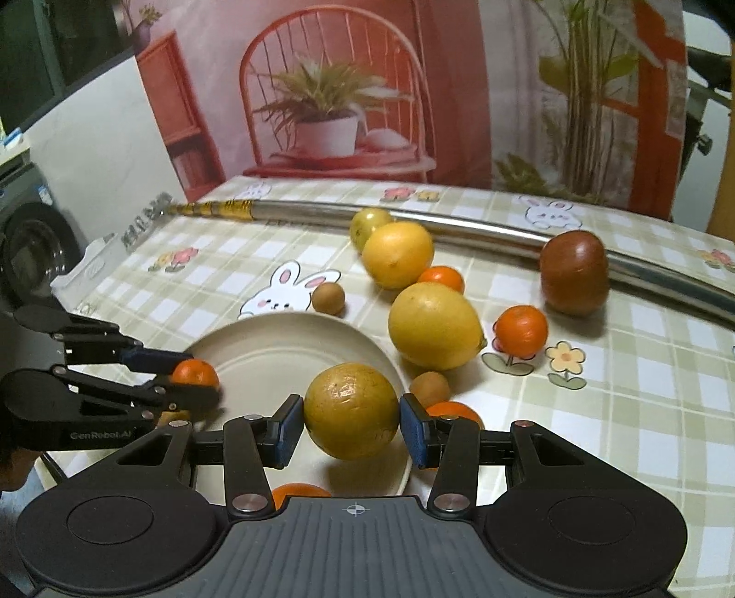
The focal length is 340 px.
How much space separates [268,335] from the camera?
0.256 m

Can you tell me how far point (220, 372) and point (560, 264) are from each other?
0.266 m

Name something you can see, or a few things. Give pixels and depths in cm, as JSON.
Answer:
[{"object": "yellow-green fruit", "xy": [352, 410], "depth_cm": 12.9}]

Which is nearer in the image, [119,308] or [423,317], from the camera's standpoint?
[423,317]

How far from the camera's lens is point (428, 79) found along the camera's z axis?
1.588 feet

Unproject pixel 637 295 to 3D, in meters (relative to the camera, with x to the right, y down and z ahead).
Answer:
(0.254, -0.024, 0.228)

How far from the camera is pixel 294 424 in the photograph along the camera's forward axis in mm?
121

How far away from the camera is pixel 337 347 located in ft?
0.776

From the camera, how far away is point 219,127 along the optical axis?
2.275ft

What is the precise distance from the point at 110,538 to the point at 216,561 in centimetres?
2.0

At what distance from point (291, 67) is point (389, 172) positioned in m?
0.306

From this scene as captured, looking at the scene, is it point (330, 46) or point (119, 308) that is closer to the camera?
point (119, 308)

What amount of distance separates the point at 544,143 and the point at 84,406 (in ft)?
2.252

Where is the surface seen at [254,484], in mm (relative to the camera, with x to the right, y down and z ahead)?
(-20, 34, 64)

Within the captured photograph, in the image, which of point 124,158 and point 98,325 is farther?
point 124,158

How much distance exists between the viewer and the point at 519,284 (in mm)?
268

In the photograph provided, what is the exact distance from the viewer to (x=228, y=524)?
0.172 ft

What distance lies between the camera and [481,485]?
0.531 feet
